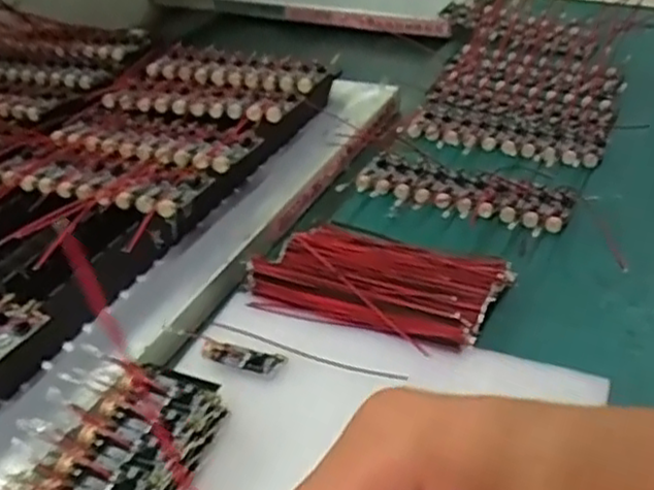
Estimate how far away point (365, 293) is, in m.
0.435
